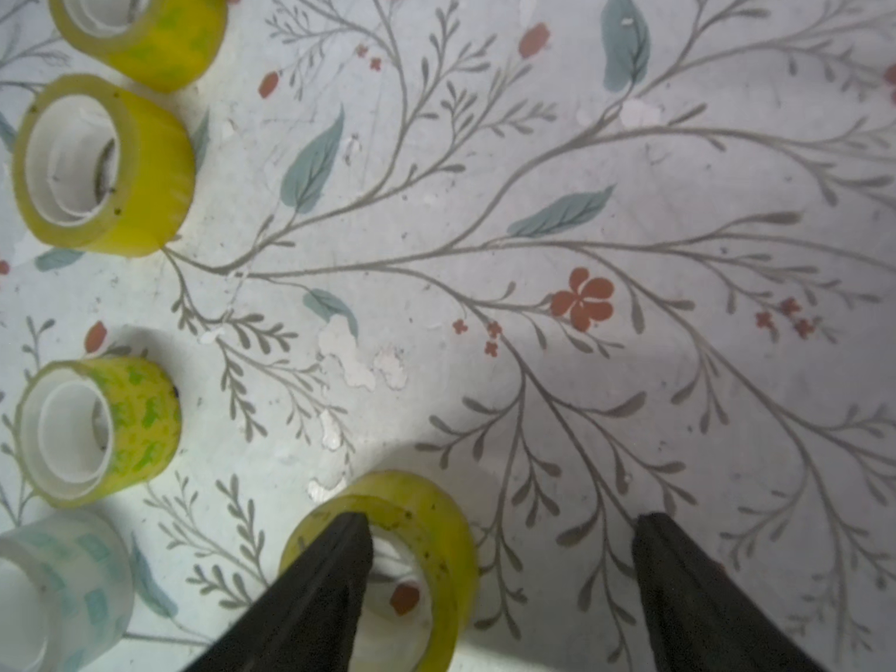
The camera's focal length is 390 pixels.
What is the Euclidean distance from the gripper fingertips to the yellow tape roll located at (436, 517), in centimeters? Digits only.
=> 1.8
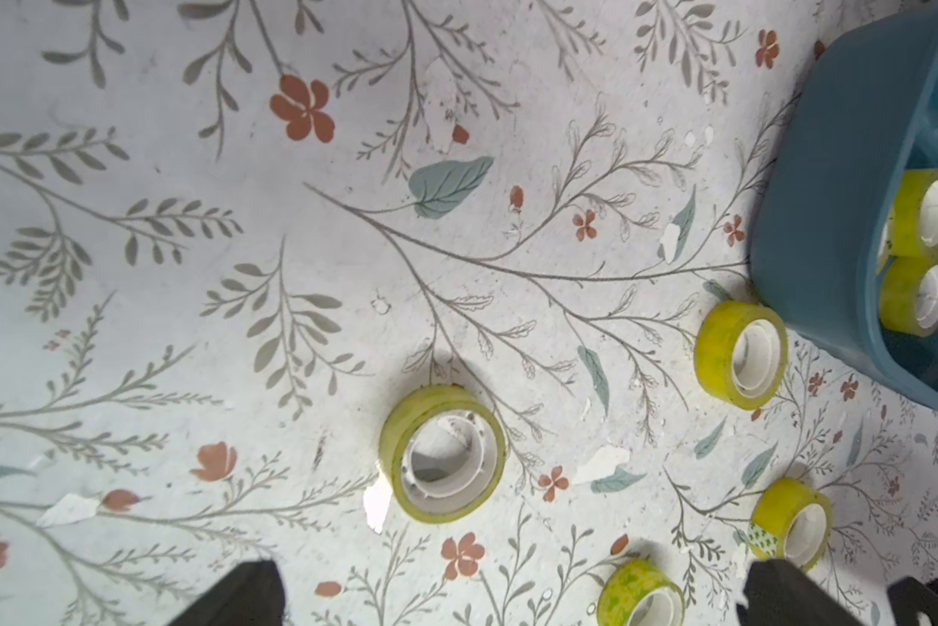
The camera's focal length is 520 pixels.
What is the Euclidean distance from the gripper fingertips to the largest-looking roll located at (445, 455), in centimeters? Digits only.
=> 10.8
